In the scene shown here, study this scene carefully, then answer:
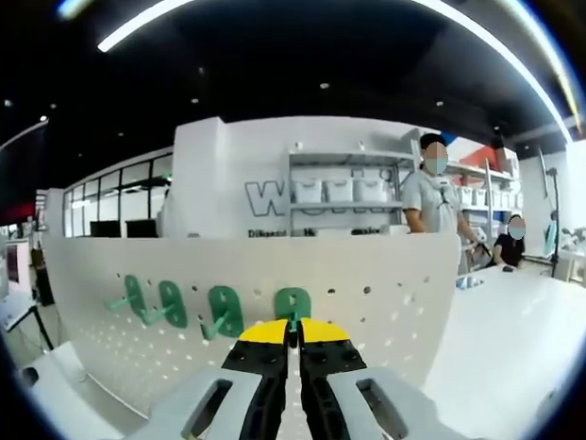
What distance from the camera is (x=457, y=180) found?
2.350 m

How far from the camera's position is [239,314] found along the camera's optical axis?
0.135 m

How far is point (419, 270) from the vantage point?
0.422 ft

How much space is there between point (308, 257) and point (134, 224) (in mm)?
4001

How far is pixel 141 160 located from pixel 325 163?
368.3 centimetres

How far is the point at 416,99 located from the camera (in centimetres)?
198.8

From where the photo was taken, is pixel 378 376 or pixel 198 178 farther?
pixel 198 178

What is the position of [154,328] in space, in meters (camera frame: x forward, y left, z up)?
(0.140, 0.137, -0.105)

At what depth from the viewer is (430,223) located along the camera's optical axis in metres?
1.104

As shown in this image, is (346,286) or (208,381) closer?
(208,381)

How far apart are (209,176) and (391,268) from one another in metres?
2.658

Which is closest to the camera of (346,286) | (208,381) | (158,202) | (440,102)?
(208,381)

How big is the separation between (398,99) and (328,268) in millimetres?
2935

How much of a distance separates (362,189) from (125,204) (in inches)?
180.09

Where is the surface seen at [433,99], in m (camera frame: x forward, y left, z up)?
(1.887, -1.949, 1.700)

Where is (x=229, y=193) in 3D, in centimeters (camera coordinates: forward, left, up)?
(267.3, 87.8, 37.7)

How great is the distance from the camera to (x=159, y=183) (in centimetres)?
316.9

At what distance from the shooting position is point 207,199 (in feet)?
8.003

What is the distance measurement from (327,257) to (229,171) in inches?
110.00

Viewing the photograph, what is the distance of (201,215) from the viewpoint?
2.436 metres

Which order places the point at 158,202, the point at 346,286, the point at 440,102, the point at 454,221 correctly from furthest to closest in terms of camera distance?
the point at 158,202, the point at 440,102, the point at 454,221, the point at 346,286

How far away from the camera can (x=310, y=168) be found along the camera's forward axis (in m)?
2.530

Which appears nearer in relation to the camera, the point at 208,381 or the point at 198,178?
the point at 208,381
